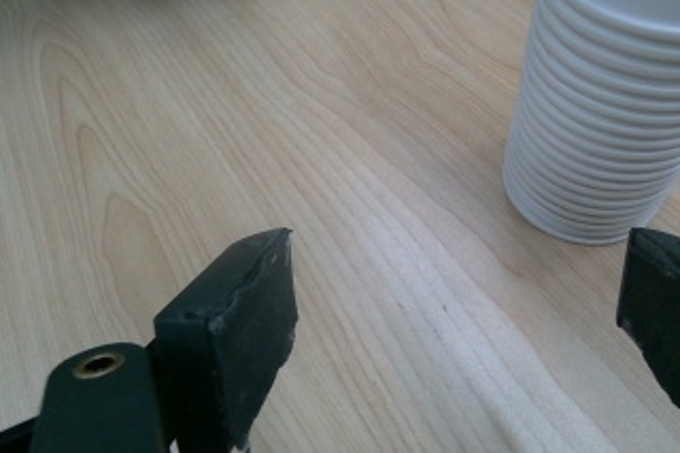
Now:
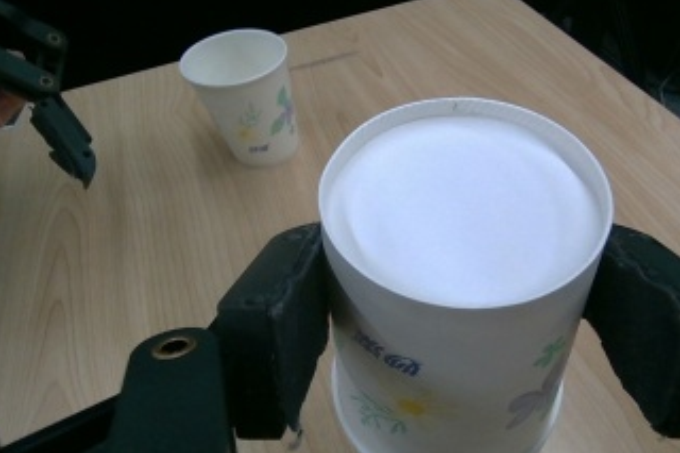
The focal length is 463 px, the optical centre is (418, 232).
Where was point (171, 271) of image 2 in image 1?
[210, 81]
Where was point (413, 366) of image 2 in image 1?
out of view
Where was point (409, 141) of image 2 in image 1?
out of view
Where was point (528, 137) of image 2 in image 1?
out of view
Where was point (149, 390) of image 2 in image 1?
on the gripper
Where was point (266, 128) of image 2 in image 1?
out of view
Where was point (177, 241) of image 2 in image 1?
[206, 55]
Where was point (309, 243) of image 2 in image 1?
on the gripper
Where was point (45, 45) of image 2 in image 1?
out of view
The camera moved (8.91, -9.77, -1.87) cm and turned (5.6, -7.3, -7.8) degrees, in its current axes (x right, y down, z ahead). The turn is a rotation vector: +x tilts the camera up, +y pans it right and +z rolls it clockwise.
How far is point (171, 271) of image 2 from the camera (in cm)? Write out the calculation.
Match in image 1: (210, 81)
Lens distortion: small
With the camera's turn undone = (210, 81) rotated by (-5.6, 7.3, 7.8) degrees = (299, 114)
Parallax in y = 114 - 271 = -157 px
Pixels from centre = 114 - 232 = -118 px
Depth = (focal length × move down - pixels from centre × move ahead) / parallax = (463 × (-9.77) - (-118) × (-1.87)) / (-157) = (-4523.51 - 220.66) / (-157) = -4744.17 / (-157) = 30.2 cm
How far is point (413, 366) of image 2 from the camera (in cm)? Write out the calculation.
Match in image 1: out of view, so can't triangulate
Depth by eye ≈ 8.1 cm
